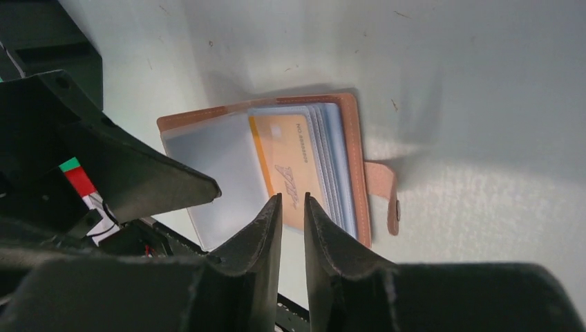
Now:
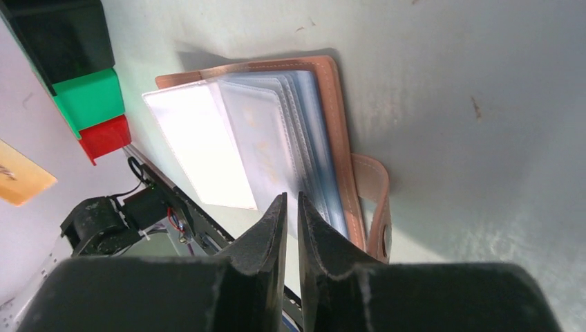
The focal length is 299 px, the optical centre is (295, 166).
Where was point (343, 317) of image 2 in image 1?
on the gripper
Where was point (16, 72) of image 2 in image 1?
out of view
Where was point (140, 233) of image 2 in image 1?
hidden
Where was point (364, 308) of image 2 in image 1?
on the gripper
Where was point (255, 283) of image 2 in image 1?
on the gripper
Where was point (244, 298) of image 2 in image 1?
on the gripper
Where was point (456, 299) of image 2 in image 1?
on the gripper
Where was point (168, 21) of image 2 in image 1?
[188, 67]
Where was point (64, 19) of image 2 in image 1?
[70, 70]
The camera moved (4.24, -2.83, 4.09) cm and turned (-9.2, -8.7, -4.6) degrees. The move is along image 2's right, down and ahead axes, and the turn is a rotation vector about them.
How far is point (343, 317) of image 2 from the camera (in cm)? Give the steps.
In image 1: it moves with the camera, so can't triangulate
Estimated depth ≈ 4.2 cm
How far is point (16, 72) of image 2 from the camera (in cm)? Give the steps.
In image 1: out of view, so can't triangulate
Estimated depth ≈ 57.0 cm
